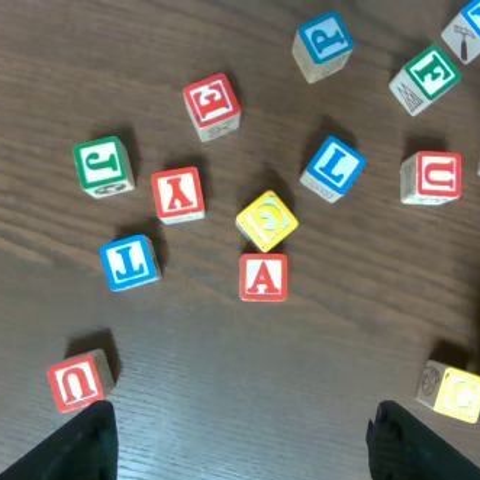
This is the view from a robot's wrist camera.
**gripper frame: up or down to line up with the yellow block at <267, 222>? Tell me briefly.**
The gripper should go down.

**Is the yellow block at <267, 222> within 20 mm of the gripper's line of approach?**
no

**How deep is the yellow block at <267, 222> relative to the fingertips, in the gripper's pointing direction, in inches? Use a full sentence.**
Ignoring sideways offset, the yellow block at <267, 222> is ahead of the fingertips along the approach axis by 8.5 in.

